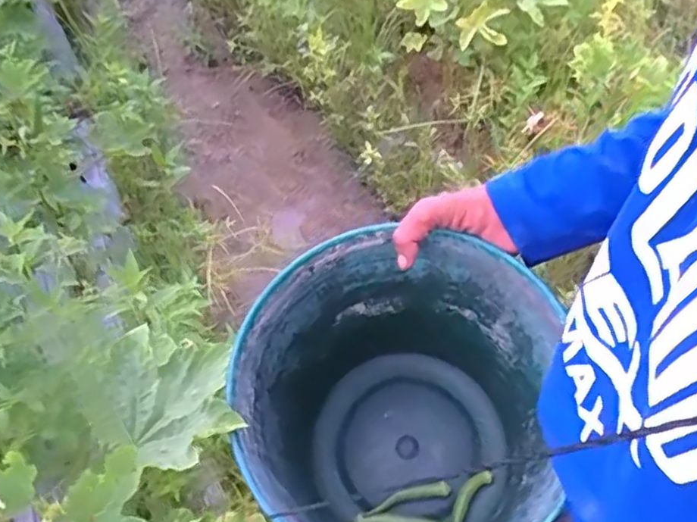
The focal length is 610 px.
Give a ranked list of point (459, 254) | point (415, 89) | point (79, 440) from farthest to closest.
point (415, 89) → point (79, 440) → point (459, 254)

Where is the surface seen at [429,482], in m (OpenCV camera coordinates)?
(0.099, 0.271, 0.738)

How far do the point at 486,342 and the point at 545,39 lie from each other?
111.1cm

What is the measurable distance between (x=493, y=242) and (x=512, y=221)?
0.03 meters

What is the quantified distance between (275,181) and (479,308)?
1.52 metres

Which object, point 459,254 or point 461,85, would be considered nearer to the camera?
point 459,254

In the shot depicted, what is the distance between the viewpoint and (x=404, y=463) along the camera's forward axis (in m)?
0.75

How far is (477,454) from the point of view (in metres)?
0.75

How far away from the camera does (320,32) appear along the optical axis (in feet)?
4.92

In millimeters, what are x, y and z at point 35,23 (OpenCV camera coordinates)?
(-759, -576, 1469)

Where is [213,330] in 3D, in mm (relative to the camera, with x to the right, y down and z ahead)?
(-254, 131, 1132)

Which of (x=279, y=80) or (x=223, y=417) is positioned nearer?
(x=223, y=417)

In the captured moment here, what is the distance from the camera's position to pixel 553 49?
59.77 inches

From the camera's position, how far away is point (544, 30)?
152.8cm

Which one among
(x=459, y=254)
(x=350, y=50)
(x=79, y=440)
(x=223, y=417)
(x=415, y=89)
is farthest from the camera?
(x=415, y=89)

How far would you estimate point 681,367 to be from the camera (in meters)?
0.23

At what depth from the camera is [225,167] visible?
6.282 feet

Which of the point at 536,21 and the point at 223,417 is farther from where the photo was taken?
the point at 536,21

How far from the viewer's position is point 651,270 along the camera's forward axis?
0.28 meters

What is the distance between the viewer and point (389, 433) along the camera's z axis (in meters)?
0.77

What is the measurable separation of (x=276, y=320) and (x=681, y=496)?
15.07 inches

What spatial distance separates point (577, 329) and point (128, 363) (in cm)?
36.0

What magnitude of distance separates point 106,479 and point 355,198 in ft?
4.35
